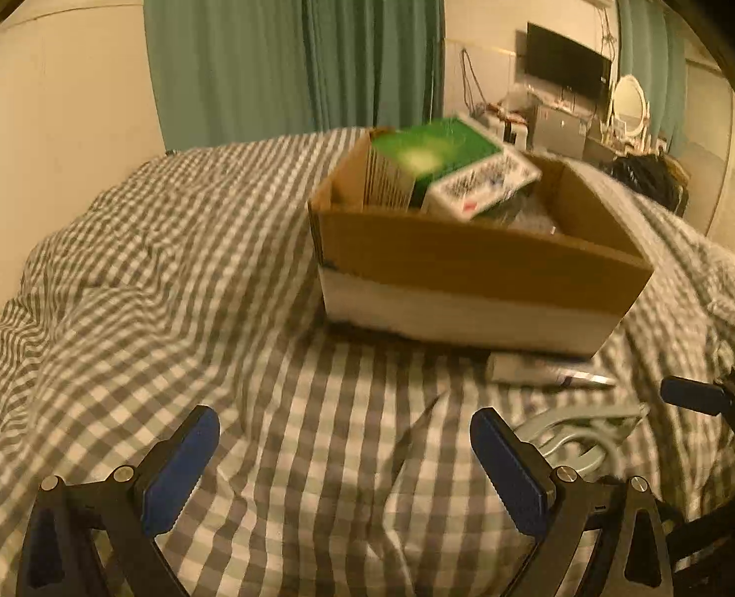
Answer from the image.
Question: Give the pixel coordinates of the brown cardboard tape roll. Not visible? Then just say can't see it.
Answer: can't see it

Question: Compare the white tube at column 545, row 372 with point column 263, row 524: which one is closer to the camera? Not visible? Then just say can't see it.
Answer: point column 263, row 524

Question: Find the open cardboard box. Give the pixel, then the depth in centimetres. Not visible? Then just say can't see it.
Answer: column 475, row 261, 15.1 centimeters

Question: Point to the checked bedspread. Not visible? Then just say can't see it.
Answer: column 182, row 281

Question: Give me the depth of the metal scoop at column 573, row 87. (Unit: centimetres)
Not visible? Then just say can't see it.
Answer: can't see it

